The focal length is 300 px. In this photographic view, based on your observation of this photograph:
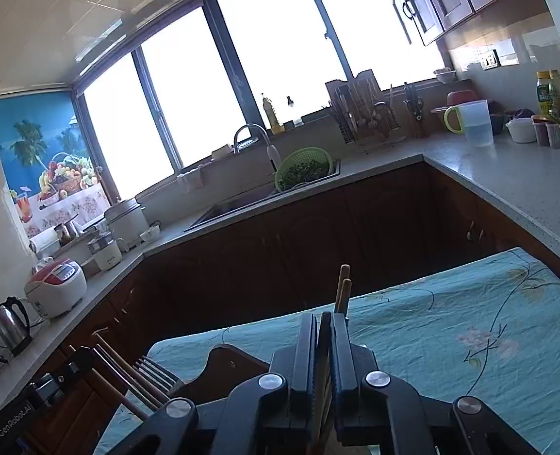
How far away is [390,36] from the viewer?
1489 millimetres

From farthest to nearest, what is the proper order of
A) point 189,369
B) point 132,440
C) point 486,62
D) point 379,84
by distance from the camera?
point 379,84, point 486,62, point 189,369, point 132,440

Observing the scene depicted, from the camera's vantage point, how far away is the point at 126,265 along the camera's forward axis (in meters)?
1.40

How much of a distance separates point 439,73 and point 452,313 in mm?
1647

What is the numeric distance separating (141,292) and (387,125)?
4.907 ft

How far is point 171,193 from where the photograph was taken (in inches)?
76.47

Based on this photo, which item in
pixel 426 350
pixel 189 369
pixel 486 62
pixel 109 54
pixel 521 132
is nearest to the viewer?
pixel 426 350

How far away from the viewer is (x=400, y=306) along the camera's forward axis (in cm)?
41.0

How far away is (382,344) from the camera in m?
0.37

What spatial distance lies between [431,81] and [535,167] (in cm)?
122.0

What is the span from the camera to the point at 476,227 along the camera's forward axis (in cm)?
68.7

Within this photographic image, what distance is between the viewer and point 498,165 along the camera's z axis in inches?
24.92

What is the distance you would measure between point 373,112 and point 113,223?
1.64 m

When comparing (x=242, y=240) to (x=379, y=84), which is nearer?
(x=242, y=240)

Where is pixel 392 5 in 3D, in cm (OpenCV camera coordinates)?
(58.9, -130.2, 128.5)

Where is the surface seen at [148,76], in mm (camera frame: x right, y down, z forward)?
(-999, -1108, 1859)

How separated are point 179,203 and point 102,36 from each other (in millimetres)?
1437

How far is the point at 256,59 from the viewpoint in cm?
171.1

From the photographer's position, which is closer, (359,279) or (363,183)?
(363,183)

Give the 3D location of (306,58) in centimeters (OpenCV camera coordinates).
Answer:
(13.7, -105.9, 165.4)

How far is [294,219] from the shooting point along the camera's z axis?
126.1 cm

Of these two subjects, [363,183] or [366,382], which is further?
[363,183]

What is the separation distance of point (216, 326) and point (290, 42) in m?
1.75
